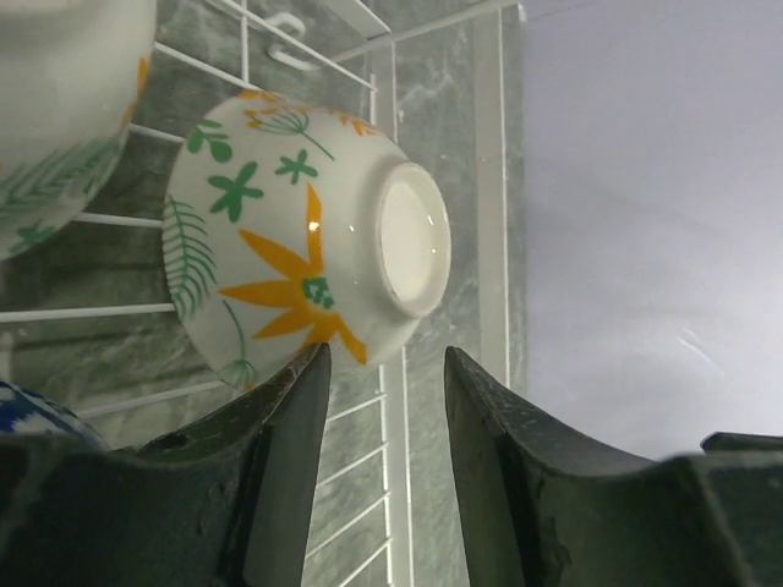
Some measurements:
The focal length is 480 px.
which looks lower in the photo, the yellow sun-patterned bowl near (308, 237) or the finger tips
the finger tips

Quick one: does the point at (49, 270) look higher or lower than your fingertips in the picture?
higher

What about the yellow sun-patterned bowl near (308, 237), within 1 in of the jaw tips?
no

